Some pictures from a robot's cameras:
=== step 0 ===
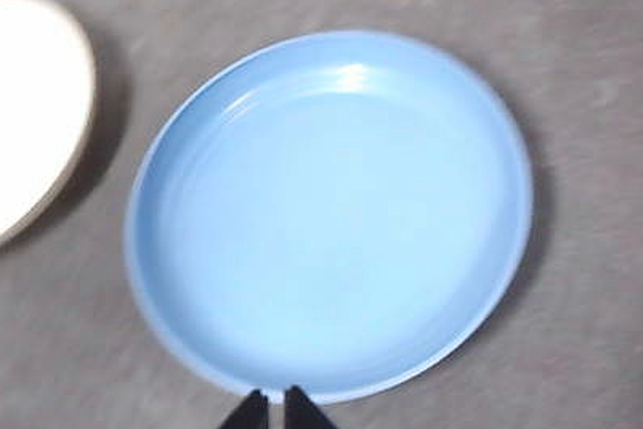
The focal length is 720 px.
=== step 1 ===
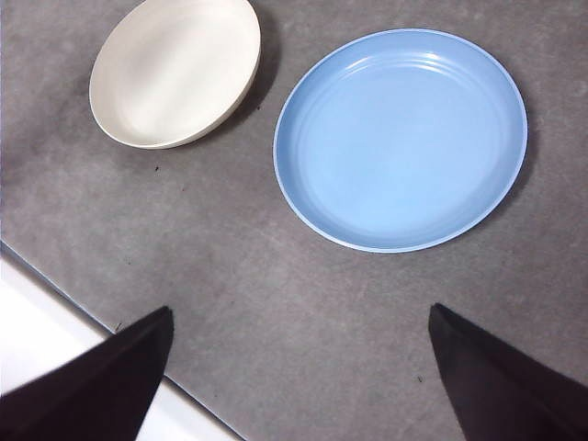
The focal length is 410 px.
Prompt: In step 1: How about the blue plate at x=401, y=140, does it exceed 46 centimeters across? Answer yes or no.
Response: no

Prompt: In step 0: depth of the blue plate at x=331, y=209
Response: 37.2 centimeters

